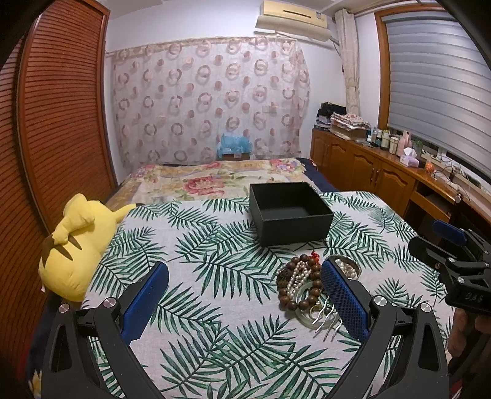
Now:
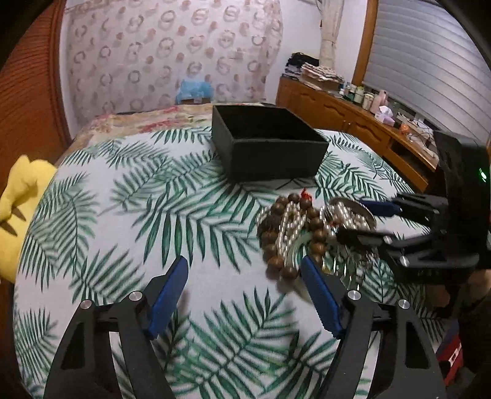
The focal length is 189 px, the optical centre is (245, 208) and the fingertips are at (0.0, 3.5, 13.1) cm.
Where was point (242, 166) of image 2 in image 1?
[269, 235]
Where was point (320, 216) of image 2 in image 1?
[321, 270]
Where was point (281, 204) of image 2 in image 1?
[293, 262]
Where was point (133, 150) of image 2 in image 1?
[189, 215]
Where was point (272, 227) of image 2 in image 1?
[285, 277]
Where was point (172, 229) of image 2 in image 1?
[221, 276]
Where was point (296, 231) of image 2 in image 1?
[302, 280]
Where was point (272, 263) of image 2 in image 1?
[282, 300]
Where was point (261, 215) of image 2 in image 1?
[280, 269]
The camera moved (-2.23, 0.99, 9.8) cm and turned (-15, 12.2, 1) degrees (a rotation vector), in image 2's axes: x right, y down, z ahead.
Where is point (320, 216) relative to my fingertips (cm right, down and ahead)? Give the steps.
Same point in image 1: (321, 270)
Lens distortion: too large to triangulate
Depth ≈ 18.2 cm
Right of the camera ≈ 7.7 cm
Down from the camera ≈ 0.8 cm
From the fingertips = (right, down, depth) - fingertips = (7.7, 0.8, 18.2) - (0.0, 3.5, 13.1) = (7.7, -2.7, 5.1) cm
Between the fingers? no
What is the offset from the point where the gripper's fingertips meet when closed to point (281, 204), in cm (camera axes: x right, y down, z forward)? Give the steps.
Same point in image 1: (293, 262)
Lens distortion: too large to triangulate
Depth ≈ 18.1 cm
Right of the camera = (x - centre x) × depth / focal length = (281 - 245) × 18.1 / 189 = 3.4 cm
Down from the camera = (y - centre y) × depth / focal length = (204 - 208) × 18.1 / 189 = -0.4 cm
From the fingertips = (right, down, depth) - fingertips = (3.4, -0.4, 18.1) - (0.0, 3.5, 13.1) = (3.4, -3.9, 5.0) cm
Between the fingers? no
